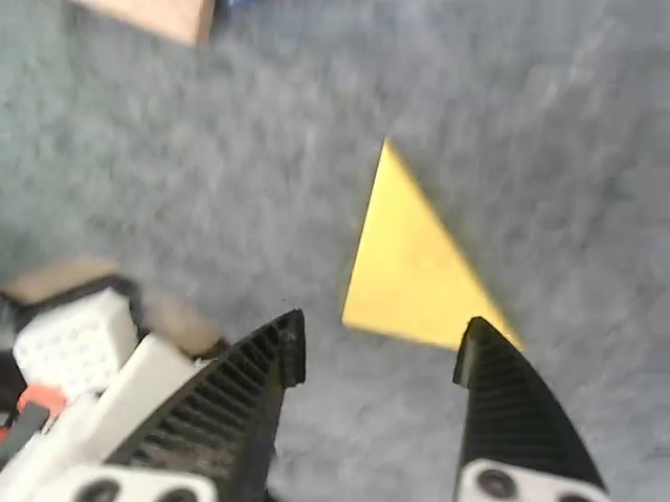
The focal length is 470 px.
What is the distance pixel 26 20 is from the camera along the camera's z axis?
0.464 ft

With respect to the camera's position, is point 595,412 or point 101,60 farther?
point 595,412

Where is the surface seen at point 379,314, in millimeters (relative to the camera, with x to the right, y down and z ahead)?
(18, 26, 181)

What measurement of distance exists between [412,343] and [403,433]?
5.6 cm

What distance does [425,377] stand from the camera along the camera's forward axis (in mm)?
195

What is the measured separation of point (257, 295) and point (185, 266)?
0.03 meters

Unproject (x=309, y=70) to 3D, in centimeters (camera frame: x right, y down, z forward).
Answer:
(-0.6, -5.0, 13.7)

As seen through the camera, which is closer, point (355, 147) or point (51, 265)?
point (355, 147)

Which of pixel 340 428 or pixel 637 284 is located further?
pixel 340 428

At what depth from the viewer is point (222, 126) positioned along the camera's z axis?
150 mm

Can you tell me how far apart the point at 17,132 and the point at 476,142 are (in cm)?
15.2

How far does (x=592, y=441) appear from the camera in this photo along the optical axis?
19.9 centimetres

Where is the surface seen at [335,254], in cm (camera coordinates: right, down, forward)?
(0.2, 0.3, 17.0)

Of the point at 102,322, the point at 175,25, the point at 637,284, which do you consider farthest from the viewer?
the point at 102,322

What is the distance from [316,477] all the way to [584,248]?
0.572 feet

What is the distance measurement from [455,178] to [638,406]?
12.1 centimetres

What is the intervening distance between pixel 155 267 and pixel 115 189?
0.03m

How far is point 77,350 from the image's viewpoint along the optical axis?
0.20 m

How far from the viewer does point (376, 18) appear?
0.13 meters

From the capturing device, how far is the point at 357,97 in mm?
139

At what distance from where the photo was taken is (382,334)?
7.34 inches

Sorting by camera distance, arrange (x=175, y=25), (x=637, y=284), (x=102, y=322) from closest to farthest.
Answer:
(x=175, y=25) < (x=637, y=284) < (x=102, y=322)

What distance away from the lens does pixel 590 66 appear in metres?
0.12
